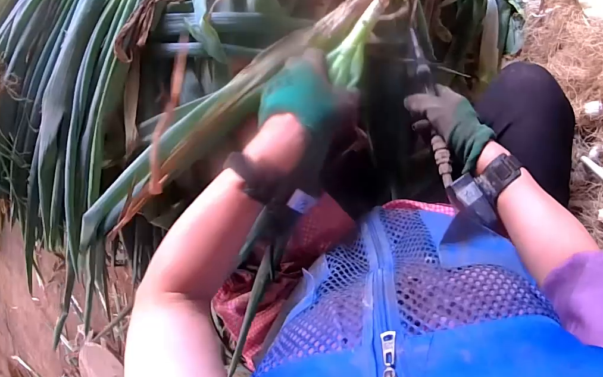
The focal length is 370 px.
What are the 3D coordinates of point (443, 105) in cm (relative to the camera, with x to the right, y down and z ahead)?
(18.3, -10.5, 43.8)

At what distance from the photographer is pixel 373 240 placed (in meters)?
0.387

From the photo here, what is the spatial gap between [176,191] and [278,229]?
0.163 meters

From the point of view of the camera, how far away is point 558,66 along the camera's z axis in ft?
1.787

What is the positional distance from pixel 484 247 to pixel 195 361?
256mm

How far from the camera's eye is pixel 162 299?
0.309 meters

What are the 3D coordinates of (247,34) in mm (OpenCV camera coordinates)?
(-71, -193, 433)

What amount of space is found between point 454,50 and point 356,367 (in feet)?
2.654

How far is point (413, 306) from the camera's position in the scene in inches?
9.67

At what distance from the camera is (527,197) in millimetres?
364

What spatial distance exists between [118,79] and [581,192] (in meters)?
0.751

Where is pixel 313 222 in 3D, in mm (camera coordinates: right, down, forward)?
(16, 44, 474)

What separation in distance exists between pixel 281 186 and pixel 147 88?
8.98 inches

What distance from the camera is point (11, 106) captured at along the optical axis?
0.425 metres

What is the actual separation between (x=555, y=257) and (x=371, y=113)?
394mm

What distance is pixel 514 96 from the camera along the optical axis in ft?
1.409

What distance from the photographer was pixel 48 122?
1.314 ft

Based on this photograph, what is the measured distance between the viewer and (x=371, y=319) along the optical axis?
9.47 inches
